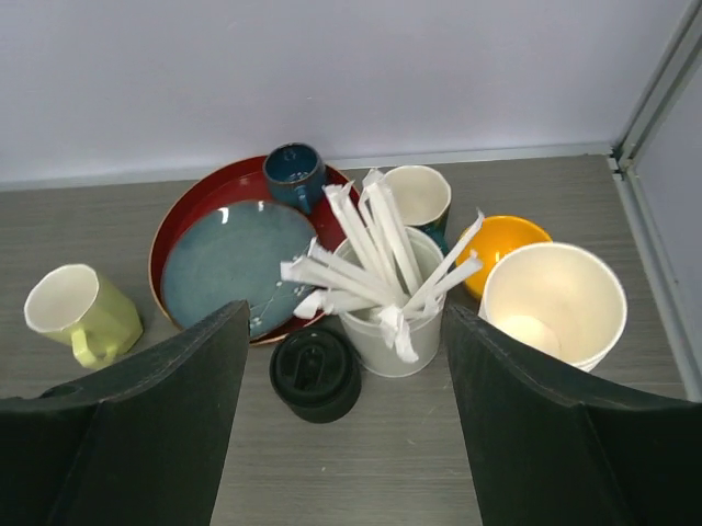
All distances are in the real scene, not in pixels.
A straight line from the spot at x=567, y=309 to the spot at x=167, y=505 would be 313mm long.
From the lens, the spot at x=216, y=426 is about 111mm away.
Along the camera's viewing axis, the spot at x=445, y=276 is 345mm out.
